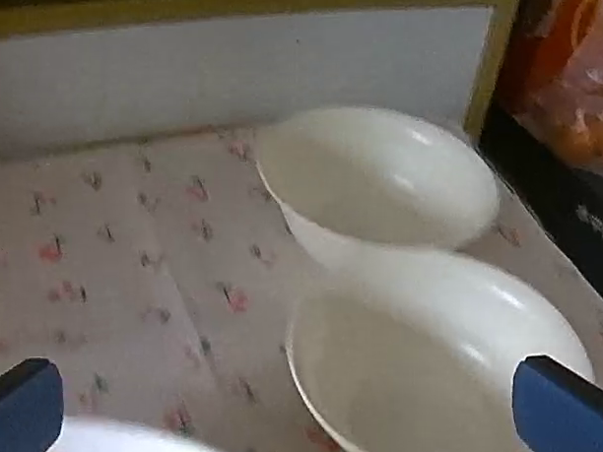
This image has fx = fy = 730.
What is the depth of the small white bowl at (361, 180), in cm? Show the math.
Physical size ≈ 10.4 cm
Edges: (276, 199), (483, 161)
Size in pixels = √((483 − 276)² + (199 − 161)²) = 210 px
Depth = focal length × physical size ÷ size in pixels = 730 × 10.4 ÷ 210 = 36.2 cm
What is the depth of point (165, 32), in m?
0.39
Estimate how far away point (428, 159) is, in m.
0.37
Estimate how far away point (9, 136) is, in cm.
38.3
